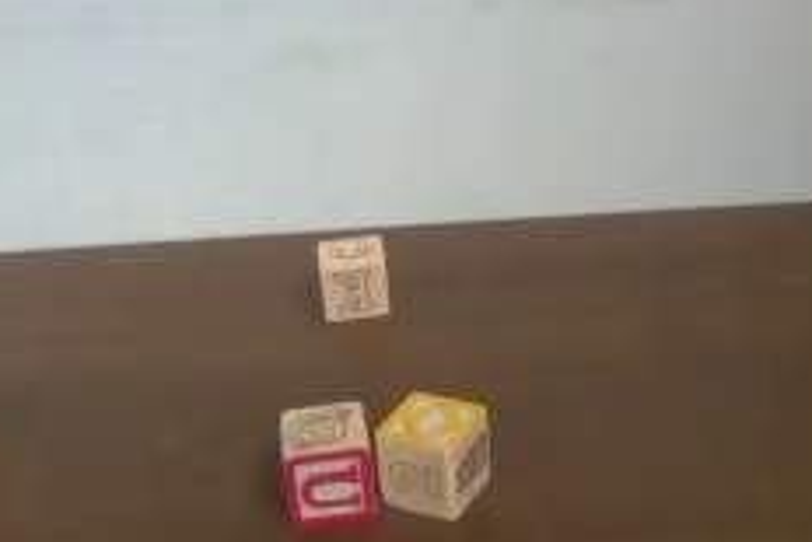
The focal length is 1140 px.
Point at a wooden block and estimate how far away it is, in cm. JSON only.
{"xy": [435, 438], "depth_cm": 39.0}
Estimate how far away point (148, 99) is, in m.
0.604
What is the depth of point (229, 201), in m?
0.630
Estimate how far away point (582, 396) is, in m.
0.459
